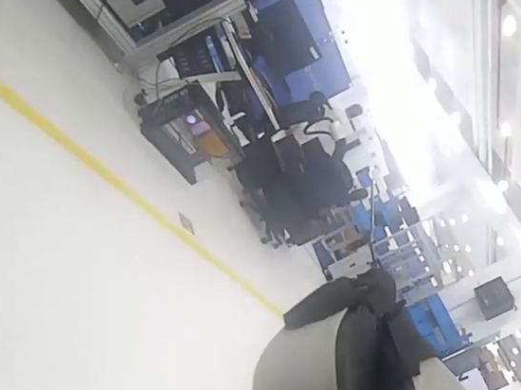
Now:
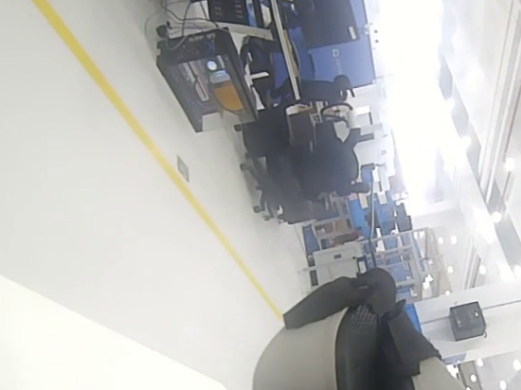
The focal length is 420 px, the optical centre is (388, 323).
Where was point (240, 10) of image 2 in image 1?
[205, 60]
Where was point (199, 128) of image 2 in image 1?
[193, 180]
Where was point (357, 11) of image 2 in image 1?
[315, 27]
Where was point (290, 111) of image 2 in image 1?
[275, 139]
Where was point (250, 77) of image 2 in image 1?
[230, 118]
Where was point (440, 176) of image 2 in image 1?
[437, 159]
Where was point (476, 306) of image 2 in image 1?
[499, 281]
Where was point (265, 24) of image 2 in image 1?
[231, 66]
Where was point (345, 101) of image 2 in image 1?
[324, 116]
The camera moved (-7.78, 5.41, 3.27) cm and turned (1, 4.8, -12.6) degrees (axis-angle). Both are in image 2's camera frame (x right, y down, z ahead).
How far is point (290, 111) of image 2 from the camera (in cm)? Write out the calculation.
In image 1: (275, 139)
Lens distortion: small
Without the rotation = (275, 139) rotated by (-1, -4.8, 12.6) degrees = (281, 119)
Disparity in x = 281 − 290 = -9 px, too small to triangulate
Depth by eye ≈ 363.8 cm
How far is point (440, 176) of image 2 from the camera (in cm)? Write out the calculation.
In image 1: (437, 159)
Lens distortion: small
Without the rotation = (437, 159) rotated by (-1, -4.8, 12.6) degrees = (435, 179)
Disparity in x = 435 − 440 = -5 px, too small to triangulate
Depth by eye ≈ 686.9 cm
